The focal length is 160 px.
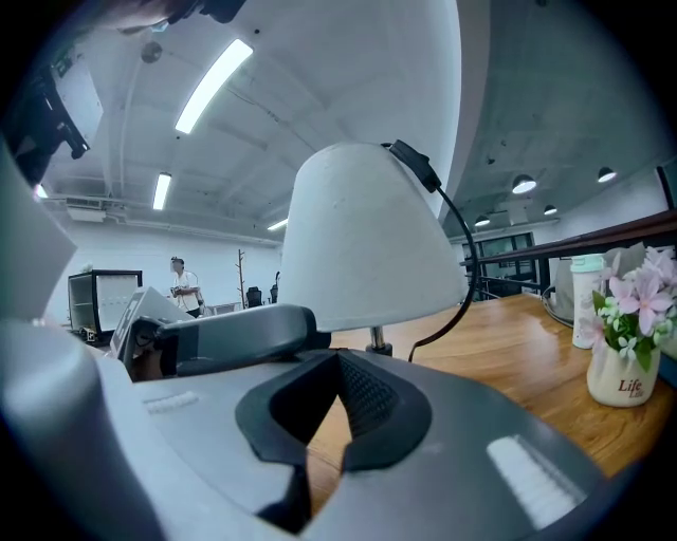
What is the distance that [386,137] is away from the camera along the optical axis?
2515mm

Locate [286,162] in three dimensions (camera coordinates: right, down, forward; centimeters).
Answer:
(-113.9, -227.5, 292.6)

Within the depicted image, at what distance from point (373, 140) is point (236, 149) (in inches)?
103.34

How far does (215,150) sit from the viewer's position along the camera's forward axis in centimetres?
210.4

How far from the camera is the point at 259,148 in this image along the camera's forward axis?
2.400 m

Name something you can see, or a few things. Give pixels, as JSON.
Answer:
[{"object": "lamp", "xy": [369, 243]}]

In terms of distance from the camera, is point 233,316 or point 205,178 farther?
point 205,178

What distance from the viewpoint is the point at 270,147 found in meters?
2.447

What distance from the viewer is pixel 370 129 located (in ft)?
7.601

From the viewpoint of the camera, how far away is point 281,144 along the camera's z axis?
2.435 metres

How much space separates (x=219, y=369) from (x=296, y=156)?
3.748 m

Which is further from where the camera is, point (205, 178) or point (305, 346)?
point (205, 178)

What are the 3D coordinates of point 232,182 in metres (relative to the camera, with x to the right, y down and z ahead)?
(-2.559, -2.075, 3.105)

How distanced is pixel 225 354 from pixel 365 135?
11.651ft

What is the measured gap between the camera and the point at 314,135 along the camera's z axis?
2371mm

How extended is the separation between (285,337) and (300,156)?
372.6 cm

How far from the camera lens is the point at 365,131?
2370 millimetres
